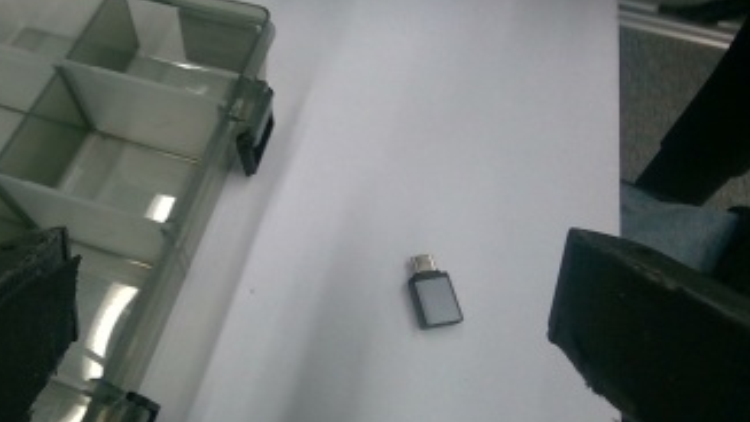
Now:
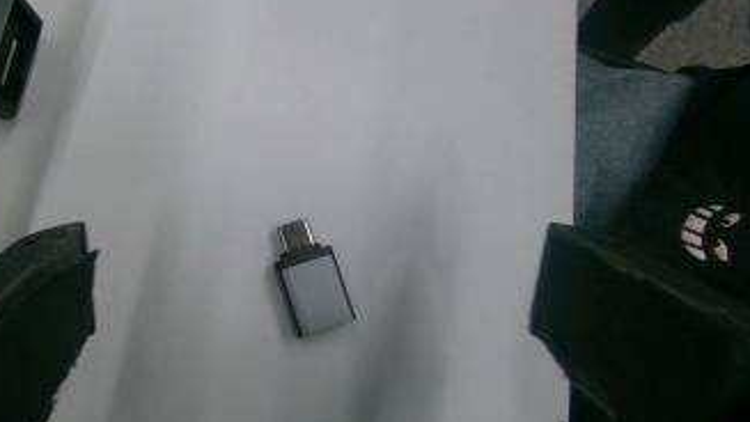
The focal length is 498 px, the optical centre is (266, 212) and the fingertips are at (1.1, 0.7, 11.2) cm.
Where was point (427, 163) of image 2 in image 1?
[512, 231]
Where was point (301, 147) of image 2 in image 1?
[428, 212]
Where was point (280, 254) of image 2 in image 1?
[413, 274]
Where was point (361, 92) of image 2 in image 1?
[467, 183]
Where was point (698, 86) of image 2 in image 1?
[741, 220]
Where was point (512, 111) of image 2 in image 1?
[573, 204]
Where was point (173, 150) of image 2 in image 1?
[346, 206]
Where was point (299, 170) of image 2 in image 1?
[426, 225]
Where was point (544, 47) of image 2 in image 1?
[596, 166]
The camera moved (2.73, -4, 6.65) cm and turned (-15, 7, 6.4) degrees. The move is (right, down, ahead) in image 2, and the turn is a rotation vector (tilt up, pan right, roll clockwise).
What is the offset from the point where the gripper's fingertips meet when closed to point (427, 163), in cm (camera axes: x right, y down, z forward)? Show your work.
Match in image 1: (512, 231)
Lens distortion: small
Without the rotation = (512, 231) rotated by (15, -7, -6.4) degrees = (440, 77)
Shift in y = 77 - 163 = -86 px
Pixels from centre = 77 - 212 = -135 px
Depth = (focal length × move down - pixels from centre × move ahead) / shift = (498 × (-4) - (-135) × 6.65) / (-86) = (-1992 - (-897.75)) / (-86) = -1094.25 / (-86) = 12.7 cm
Right of the camera = (x - centre x) × depth / focal length = (427 - 266) × 12.7 / 498 = 4.1 cm
Down from the camera = (y - centre y) × depth / focal length = (163 - 212) × 12.7 / 498 = -1.2 cm
Offset = (right, down, depth) - fingertips = (4.1, -1.2, 12.7) - (1.1, 0.7, 11.2) = (3.0, -1.9, 1.5) cm
Would the fingertips close on that exact spot? no
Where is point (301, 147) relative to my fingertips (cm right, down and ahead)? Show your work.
Match in image 1: (428, 212)
Lens distortion: small
Without the rotation = (428, 212) rotated by (15, -7, -6.4) degrees = (359, 66)
Shift in y = 66 - 147 = -81 px
Pixels from centre = 66 - 212 = -146 px
Depth = (focal length × move down - pixels from centre × move ahead) / shift = (498 × (-4) - (-146) × 6.65) / (-81) = (-1992 - (-970.9)) / (-81) = -1021.1 / (-81) = 12.6 cm
Right of the camera = (x - centre x) × depth / focal length = (301 - 266) × 12.6 / 498 = 0.9 cm
Down from the camera = (y - centre y) × depth / focal length = (147 - 212) × 12.6 / 498 = -1.6 cm
Offset = (right, down, depth) - fingertips = (0.9, -1.6, 12.6) - (1.1, 0.7, 11.2) = (-0.2, -2.3, 1.4) cm
Would the fingertips close on that exact spot? no
